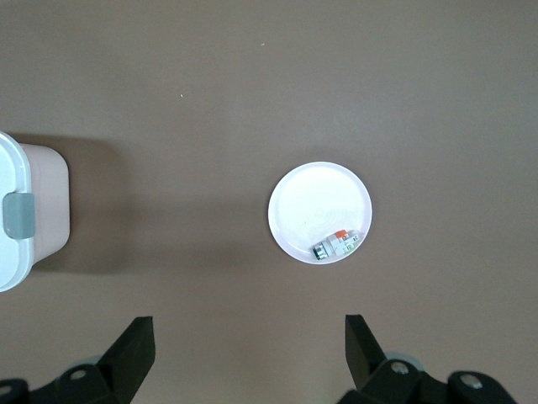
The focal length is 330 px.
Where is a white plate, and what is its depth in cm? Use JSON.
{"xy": [320, 199], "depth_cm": 59.2}
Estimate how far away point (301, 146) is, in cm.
58.1
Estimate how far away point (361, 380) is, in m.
0.122
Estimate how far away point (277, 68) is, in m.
0.564
